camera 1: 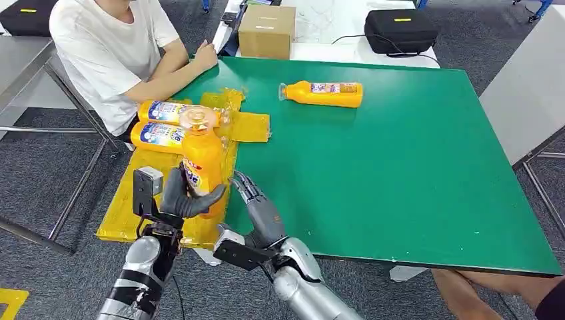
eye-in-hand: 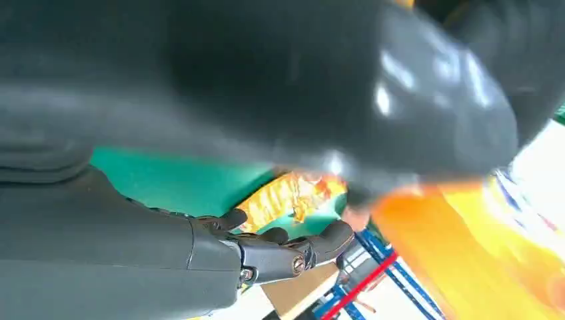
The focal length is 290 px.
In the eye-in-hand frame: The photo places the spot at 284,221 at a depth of 65.1 centimeters.
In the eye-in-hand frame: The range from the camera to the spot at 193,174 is 34.8 centimeters.
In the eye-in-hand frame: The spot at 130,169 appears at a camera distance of 28.2 centimeters.
